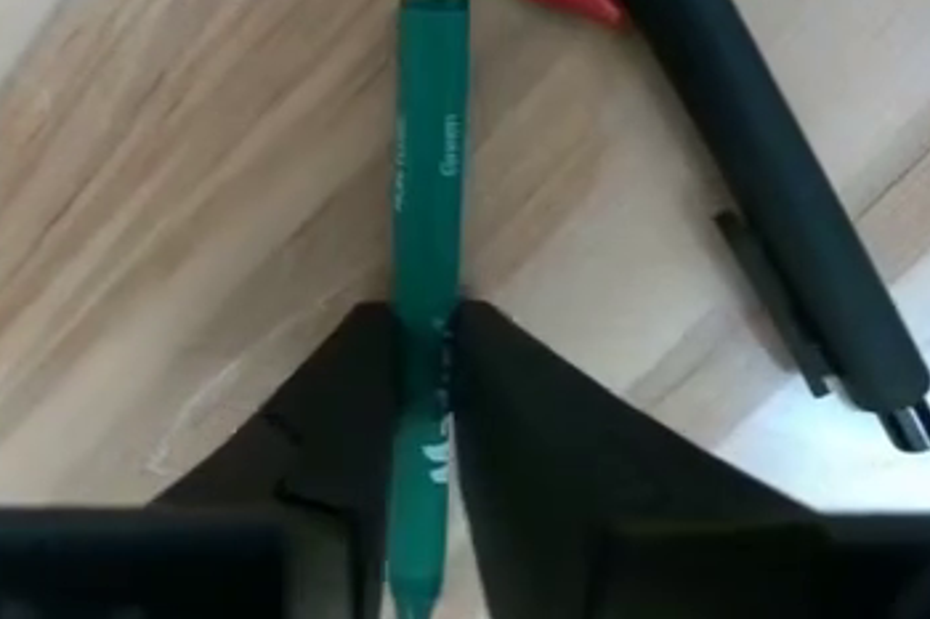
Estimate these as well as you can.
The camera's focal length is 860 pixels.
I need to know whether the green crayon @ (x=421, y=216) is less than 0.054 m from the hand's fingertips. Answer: Yes.
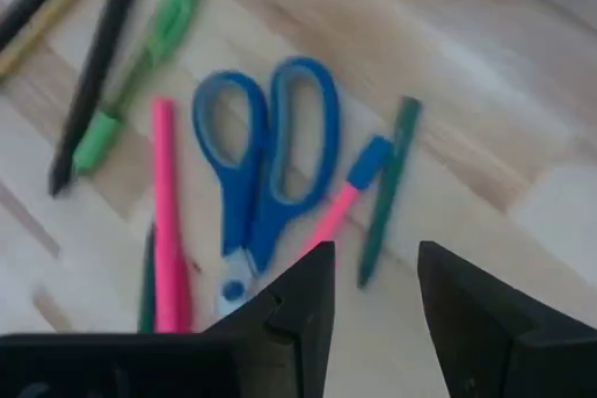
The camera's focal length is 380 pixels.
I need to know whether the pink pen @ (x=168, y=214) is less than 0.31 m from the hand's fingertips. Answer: Yes.
